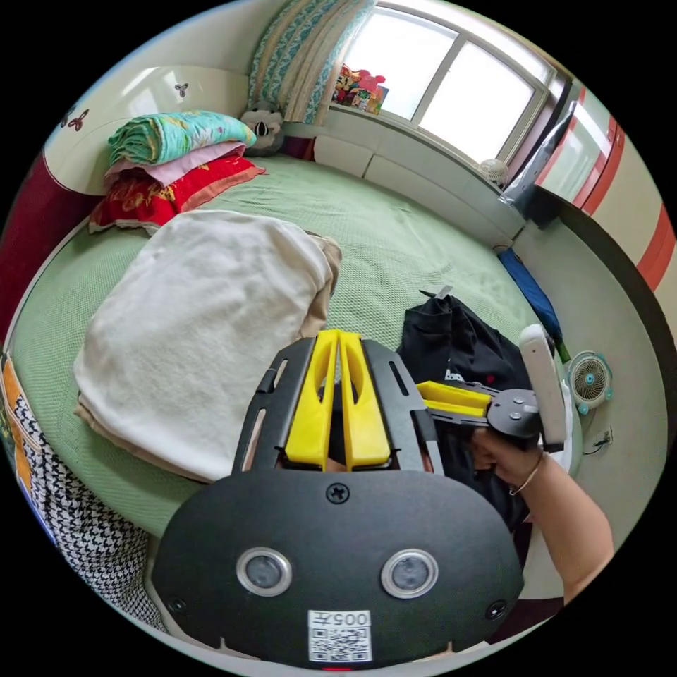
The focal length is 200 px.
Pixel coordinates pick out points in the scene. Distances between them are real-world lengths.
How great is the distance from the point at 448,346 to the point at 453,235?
998 millimetres

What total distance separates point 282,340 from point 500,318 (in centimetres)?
72.7

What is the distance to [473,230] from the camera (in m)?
1.199

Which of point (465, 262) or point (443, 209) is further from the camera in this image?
point (443, 209)

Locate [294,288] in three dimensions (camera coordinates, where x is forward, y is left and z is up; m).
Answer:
(0.208, 0.050, 0.060)

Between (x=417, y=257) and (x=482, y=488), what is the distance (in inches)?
24.43

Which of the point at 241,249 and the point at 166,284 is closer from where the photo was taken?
the point at 166,284

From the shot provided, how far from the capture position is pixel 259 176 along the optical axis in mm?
623

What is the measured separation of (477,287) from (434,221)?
2.074 ft

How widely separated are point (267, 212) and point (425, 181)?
118.5cm

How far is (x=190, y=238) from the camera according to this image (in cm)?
18.5

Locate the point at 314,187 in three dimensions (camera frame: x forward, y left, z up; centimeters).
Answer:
(68.0, 11.1, 65.2)

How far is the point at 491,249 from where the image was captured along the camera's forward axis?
1.204m

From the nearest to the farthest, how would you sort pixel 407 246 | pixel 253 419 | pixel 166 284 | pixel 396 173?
pixel 253 419, pixel 166 284, pixel 407 246, pixel 396 173

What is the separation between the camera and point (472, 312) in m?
0.467

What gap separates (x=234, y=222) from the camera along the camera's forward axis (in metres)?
0.207

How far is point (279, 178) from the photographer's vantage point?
2.156ft

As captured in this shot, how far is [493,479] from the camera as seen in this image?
250 millimetres

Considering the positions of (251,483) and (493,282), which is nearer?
(251,483)

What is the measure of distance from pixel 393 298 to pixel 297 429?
0.377 m

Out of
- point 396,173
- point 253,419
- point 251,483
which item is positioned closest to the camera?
point 251,483

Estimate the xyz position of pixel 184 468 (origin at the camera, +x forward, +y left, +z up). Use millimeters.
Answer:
(124, 141, -113)

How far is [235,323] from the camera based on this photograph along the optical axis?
181mm
